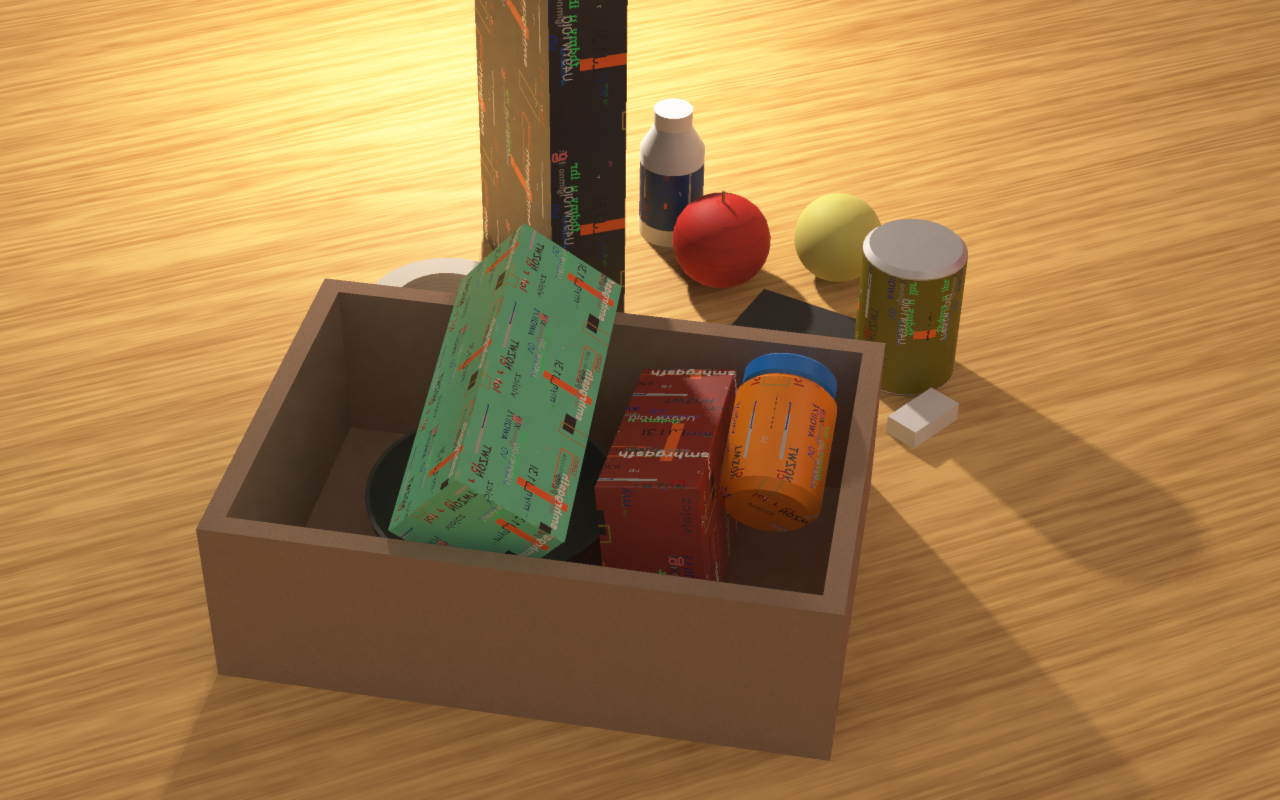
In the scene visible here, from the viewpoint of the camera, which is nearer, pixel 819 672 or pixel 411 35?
pixel 819 672

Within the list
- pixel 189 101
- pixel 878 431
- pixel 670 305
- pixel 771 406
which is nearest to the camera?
pixel 771 406

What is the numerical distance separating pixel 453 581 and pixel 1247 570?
53.6 centimetres

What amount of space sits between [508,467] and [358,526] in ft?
0.764

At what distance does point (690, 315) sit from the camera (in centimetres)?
163.8

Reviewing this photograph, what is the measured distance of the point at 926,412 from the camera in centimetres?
152.5

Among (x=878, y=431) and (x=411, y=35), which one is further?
(x=411, y=35)

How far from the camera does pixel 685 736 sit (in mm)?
1294

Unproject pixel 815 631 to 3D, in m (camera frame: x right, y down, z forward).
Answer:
(0.099, 0.131, 1.223)

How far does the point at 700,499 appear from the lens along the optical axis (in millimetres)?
1278

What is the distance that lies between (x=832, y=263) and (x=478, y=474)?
49.8cm

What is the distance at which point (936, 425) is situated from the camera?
5.002 feet

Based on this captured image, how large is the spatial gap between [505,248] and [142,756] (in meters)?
0.379

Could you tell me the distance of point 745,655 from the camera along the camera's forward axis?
1.244 metres

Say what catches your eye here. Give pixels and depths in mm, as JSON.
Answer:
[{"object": "jar", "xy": [779, 443], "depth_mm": 1315}, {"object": "ball", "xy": [834, 236], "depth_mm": 1629}]

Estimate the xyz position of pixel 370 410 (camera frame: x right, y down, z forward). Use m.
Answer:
(-0.188, 0.007, 1.509)

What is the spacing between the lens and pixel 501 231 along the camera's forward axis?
5.432ft

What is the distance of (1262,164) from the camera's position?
71.60 inches
